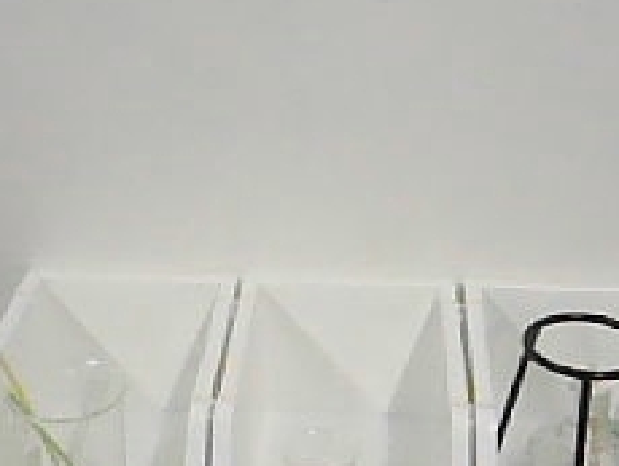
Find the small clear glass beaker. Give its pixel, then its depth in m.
(321, 461), 0.927 m
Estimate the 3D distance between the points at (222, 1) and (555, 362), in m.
0.347
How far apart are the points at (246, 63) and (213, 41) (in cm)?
2.6
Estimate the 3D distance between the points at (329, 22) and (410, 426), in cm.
30.1
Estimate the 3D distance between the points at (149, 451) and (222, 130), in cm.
23.4
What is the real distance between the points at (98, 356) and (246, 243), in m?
0.139
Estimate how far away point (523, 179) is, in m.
0.920
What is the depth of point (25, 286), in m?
0.961
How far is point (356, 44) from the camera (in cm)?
89.0
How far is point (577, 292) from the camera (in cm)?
94.1
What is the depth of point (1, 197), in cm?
94.2
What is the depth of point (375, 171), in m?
0.924
